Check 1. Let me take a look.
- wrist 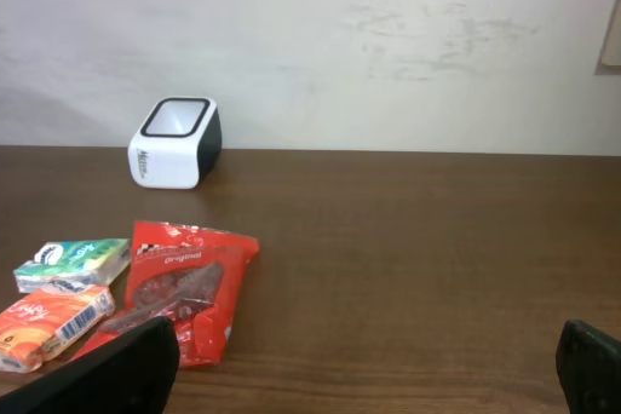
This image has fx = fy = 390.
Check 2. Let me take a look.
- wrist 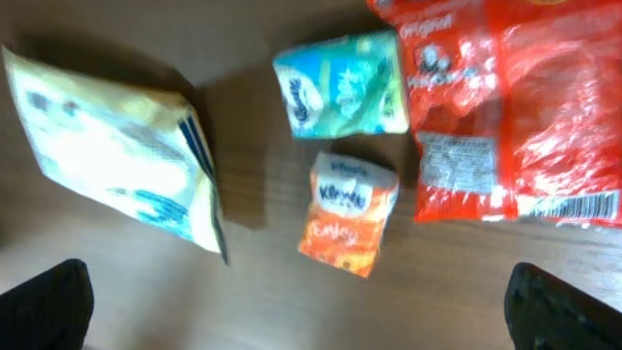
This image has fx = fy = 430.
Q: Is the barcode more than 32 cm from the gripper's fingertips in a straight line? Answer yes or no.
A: No.
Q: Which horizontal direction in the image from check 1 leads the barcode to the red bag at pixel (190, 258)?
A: right
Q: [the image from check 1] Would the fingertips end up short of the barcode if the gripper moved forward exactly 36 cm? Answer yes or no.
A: No.
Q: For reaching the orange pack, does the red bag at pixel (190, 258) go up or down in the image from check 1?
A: down
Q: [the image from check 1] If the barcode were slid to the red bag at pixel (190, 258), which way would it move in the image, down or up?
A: up
